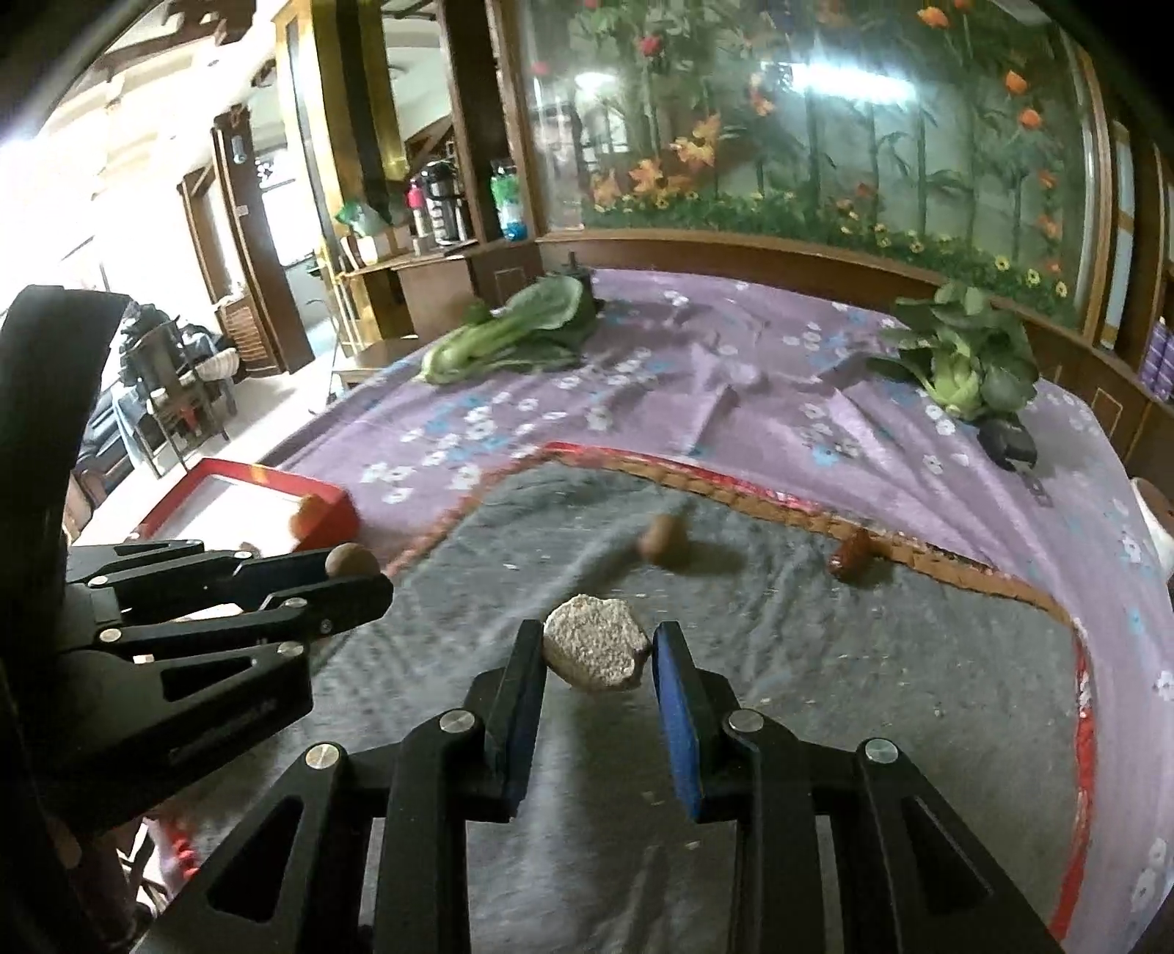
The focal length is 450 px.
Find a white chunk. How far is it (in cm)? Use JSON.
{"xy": [593, 641], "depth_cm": 11.3}
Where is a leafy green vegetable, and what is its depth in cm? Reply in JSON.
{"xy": [540, 329], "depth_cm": 44.9}
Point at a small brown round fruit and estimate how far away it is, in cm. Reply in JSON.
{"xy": [348, 558], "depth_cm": 15.5}
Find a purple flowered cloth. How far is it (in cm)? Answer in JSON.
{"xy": [739, 379], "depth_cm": 35.9}
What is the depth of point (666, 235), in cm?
111.4
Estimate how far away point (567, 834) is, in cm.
13.8
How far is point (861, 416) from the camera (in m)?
0.30
